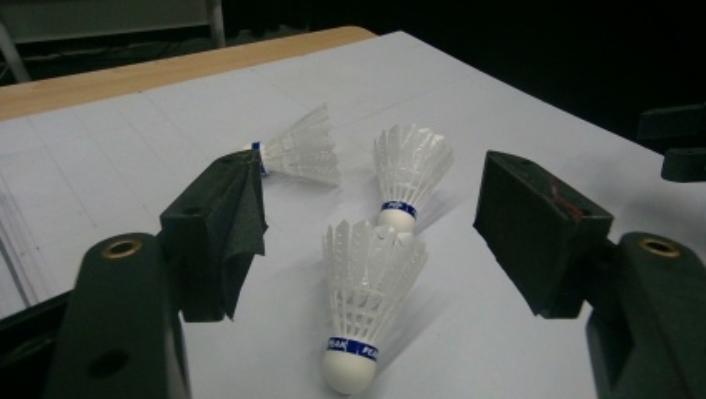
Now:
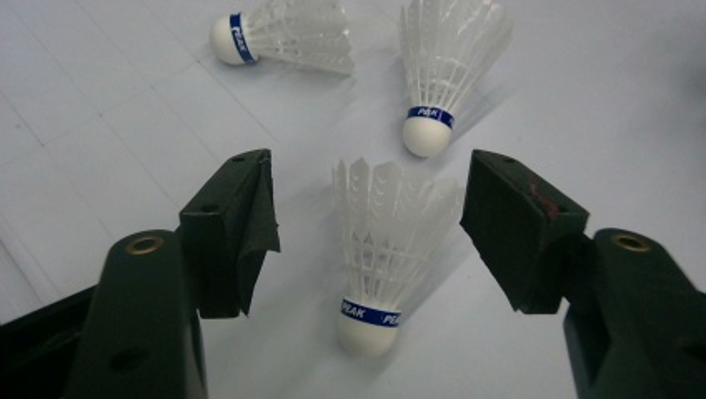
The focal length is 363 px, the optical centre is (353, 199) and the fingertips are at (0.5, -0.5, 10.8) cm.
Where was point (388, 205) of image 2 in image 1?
[364, 251]
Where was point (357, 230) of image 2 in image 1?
[340, 276]
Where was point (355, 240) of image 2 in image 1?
[339, 285]
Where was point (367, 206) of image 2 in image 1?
[348, 254]
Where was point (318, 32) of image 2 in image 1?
[315, 151]
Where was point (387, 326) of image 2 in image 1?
[366, 357]
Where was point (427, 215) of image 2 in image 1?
[393, 260]
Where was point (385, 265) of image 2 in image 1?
[363, 303]
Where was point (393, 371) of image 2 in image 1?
out of view
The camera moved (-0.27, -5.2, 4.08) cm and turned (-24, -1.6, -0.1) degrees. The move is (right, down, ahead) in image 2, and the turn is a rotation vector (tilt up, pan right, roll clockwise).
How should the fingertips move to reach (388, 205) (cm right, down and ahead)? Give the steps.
Match in image 1: (364, 251)
Lens distortion: small
Without the rotation = (364, 251) rotated by (24, 1.6, 0.1) degrees = (375, 96)
Parallax in y = 96 − 205 = -109 px
Pixels from centre = 96 − 199 = -103 px
Depth = (focal length × move down − pixels from centre × move ahead) ÷ parallax = (363 × (-5.2) − (-103) × 4.08) ÷ (-109) = (-1887.6 − (-420.24)) ÷ (-109) = -1467.36 ÷ (-109) = 13.5 cm
Right of the camera = (x − centre x) × depth ÷ focal length = (388 − 353) × 13.5 ÷ 363 = 1.3 cm
Down from the camera = (y − centre y) × depth ÷ focal length = (205 − 199) × 13.5 ÷ 363 = 0.2 cm
From the fingertips = (right, down, depth) − fingertips = (1.3, 0.2, 13.5) − (0.5, -0.5, 10.8) = (0.8, 0.7, 2.7) cm
Between the fingers? no
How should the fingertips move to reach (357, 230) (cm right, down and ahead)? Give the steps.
Match in image 1: (340, 276)
Lens distortion: small
Without the rotation = (340, 276) rotated by (24, 1.6, 0.1) degrees = (350, 122)
Parallax in y = 122 − 230 = -108 px
Pixels from centre = 122 − 199 = -77 px
Depth = (focal length × move down − pixels from centre × move ahead) ÷ parallax = (363 × (-5.2) − (-77) × 4.08) ÷ (-108) = (-1887.6 − (-314.16)) ÷ (-108) = -1573.44 ÷ (-108) = 14.6 cm
Right of the camera = (x − centre x) × depth ÷ focal length = (357 − 353) × 14.6 ÷ 363 = 0.2 cm
Down from the camera = (y − centre y) × depth ÷ focal length = (230 − 199) × 14.6 ÷ 363 = 1.2 cm
From the fingertips = (right, down, depth) − fingertips = (0.2, 1.2, 14.6) − (0.5, -0.5, 10.8) = (-0.3, 1.7, 3.8) cm
Between the fingers? no
